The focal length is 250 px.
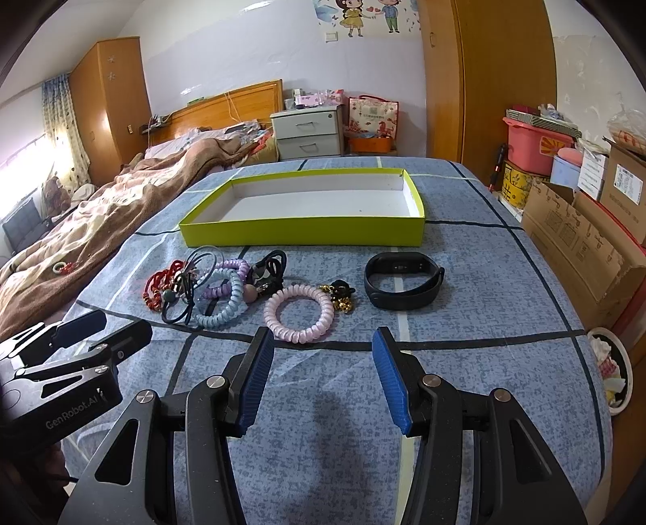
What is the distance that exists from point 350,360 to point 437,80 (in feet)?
5.074

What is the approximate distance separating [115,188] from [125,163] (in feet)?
2.586

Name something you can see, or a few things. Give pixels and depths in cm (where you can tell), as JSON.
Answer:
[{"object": "pink coil hair tie", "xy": [299, 313]}, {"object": "yellow-green box", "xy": [303, 232], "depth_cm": 24.0}]

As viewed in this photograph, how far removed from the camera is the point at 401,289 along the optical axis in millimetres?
193

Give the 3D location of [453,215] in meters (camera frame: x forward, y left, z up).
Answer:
(0.270, -0.163, 0.069)

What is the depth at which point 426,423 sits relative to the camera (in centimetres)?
6.0

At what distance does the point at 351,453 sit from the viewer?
0.103m

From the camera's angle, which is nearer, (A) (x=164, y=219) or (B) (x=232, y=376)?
(B) (x=232, y=376)

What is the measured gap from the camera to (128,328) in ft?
0.389

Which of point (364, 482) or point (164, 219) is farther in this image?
point (164, 219)

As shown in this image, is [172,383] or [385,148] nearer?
[172,383]

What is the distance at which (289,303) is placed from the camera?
193 mm

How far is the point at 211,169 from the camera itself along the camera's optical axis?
842mm

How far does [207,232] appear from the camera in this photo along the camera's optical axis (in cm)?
25.9

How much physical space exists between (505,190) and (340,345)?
1153 millimetres

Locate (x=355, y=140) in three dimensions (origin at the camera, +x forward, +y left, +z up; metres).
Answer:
(1.491, -0.227, 0.875)

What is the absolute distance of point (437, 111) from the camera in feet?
3.666

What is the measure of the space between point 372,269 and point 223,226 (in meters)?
0.160
